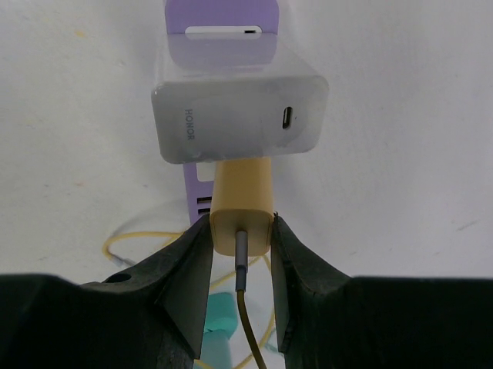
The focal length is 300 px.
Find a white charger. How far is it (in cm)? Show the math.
Location: (239, 115)
Edge pixels: (152, 99), (328, 86)
Apparent span = sqrt((328 - 152)^2 + (99 - 86)^2) = 176 px
True span ≈ 5.1 cm
Distance from the camera = focal length * true span / apparent span = 300 * 5.1 / 176 = 8.7 cm
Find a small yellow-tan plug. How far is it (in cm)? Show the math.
Location: (243, 207)
Edge pixels: (212, 206), (273, 206)
Apparent span = 273 - 212 = 61 px
True span ≈ 2.6 cm
Distance from the camera = focal length * true span / apparent span = 300 * 2.6 / 61 = 12.8 cm
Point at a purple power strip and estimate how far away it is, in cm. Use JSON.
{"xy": [223, 31], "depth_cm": 13.1}
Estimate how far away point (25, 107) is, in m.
0.158
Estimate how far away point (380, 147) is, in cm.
23.0
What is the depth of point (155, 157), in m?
0.194
